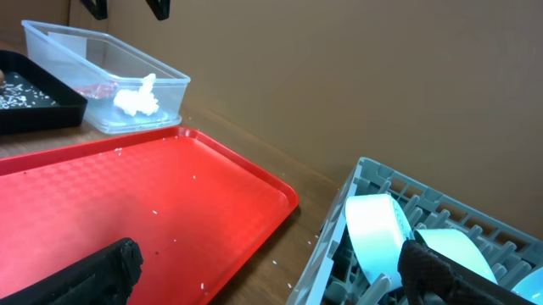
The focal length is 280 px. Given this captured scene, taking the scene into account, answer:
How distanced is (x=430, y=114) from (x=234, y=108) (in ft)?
1.48

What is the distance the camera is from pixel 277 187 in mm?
513

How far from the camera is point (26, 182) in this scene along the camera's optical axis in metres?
0.32

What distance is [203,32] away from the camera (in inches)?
28.44

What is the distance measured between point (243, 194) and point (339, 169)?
0.27 meters

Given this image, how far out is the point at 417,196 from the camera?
519 millimetres

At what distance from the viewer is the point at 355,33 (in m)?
0.55

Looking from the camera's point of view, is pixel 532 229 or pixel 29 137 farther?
pixel 532 229

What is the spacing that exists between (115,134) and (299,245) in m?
0.37

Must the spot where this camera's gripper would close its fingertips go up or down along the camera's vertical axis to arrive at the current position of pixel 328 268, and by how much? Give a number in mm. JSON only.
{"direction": "down", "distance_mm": 65}

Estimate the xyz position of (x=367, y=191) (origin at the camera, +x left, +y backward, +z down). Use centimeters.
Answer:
(-20.1, -55.7, 8.0)

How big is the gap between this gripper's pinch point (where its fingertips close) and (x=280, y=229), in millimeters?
335

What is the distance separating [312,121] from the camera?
635mm

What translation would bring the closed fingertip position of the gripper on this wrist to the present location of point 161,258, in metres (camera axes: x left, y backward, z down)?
(0.116, -0.203, 0.082)

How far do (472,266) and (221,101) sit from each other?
24.77 inches

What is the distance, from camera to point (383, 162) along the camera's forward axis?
1.905ft

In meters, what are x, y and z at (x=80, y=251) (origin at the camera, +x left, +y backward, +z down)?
(0.188, -0.272, 0.099)

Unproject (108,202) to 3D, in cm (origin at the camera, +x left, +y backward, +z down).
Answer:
(20.0, -34.0, 6.4)

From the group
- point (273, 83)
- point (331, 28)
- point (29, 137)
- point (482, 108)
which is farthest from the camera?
point (273, 83)

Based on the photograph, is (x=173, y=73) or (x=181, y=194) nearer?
(x=181, y=194)

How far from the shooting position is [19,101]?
0.47 metres

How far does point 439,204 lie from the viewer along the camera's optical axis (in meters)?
0.52

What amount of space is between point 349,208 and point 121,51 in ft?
2.14

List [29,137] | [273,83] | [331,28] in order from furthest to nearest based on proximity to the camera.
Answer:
1. [273,83]
2. [331,28]
3. [29,137]

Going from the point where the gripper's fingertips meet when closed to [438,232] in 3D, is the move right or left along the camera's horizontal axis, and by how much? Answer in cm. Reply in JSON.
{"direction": "right", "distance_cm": 20.1}

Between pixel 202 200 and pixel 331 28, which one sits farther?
pixel 331 28

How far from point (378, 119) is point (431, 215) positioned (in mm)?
211
